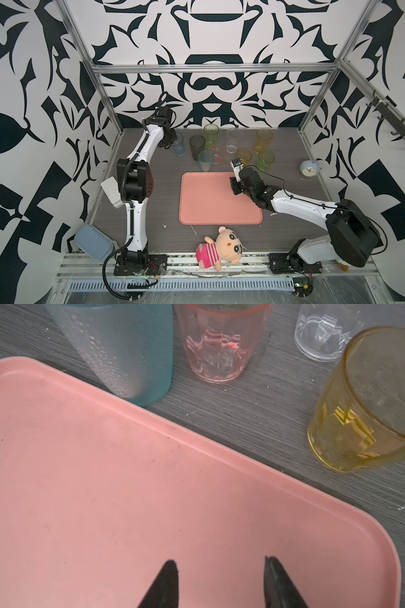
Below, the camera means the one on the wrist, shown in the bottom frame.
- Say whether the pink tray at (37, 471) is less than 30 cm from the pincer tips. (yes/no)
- yes
